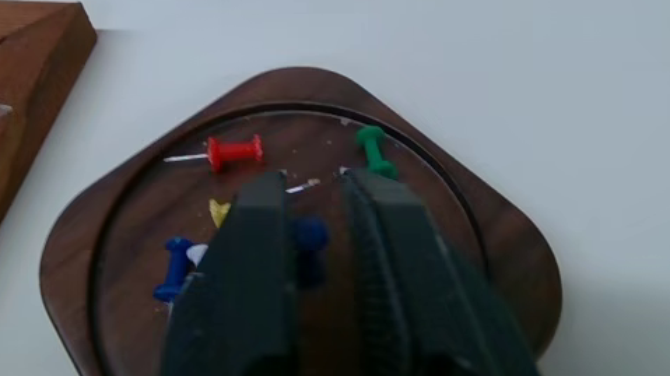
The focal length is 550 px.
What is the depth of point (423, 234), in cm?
7.3
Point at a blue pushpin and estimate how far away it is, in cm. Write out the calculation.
Location: (178, 264)
Opposite edges: (167, 302), (182, 237)
Span in pixels = √((182 − 167)² + (302 − 237)²) = 67 px
True span ≈ 1.4 cm
Distance from the camera = focal length × true span / span in pixels = 550 × 1.4 / 67 = 11.5 cm
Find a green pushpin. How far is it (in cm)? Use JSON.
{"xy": [368, 137], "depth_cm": 13.5}
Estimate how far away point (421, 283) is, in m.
0.07
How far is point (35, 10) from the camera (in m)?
0.17
